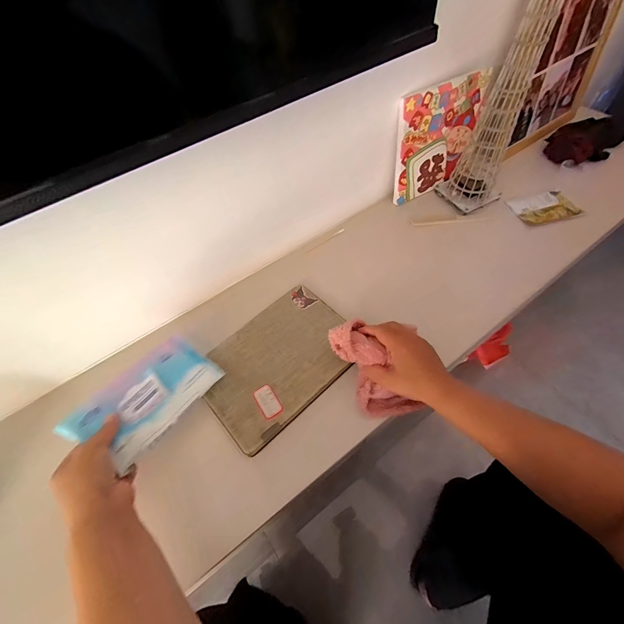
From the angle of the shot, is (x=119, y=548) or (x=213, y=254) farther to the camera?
(x=213, y=254)

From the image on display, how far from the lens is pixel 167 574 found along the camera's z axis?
282 millimetres

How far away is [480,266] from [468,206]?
0.413 feet

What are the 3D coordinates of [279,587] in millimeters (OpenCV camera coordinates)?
(-73, 624, 713)

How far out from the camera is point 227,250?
68.9 cm

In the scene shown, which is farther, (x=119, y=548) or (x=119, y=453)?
(x=119, y=453)

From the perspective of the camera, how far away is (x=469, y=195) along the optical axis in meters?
0.645

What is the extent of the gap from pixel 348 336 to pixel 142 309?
427mm

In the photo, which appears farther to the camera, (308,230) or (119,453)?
(308,230)

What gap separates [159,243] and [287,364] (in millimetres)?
376

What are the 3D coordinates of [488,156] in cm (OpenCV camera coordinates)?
(33.7, -29.8, 60.2)

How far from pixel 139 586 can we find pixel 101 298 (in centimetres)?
46.4

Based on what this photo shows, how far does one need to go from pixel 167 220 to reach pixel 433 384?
56.6cm

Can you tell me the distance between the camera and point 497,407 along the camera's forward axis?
1.180ft

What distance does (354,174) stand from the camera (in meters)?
0.671

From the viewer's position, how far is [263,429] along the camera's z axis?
0.421 m

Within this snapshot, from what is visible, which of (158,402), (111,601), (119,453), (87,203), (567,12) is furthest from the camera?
(567,12)

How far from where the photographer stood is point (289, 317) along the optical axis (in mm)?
523

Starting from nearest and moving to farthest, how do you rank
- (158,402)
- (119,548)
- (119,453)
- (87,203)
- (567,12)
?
1. (119,548)
2. (119,453)
3. (158,402)
4. (87,203)
5. (567,12)

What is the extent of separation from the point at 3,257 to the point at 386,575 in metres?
0.897

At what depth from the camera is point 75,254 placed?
53.8cm

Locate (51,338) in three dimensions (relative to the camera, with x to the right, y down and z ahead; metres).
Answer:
(-0.418, 0.042, 0.506)

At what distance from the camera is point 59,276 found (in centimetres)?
52.2
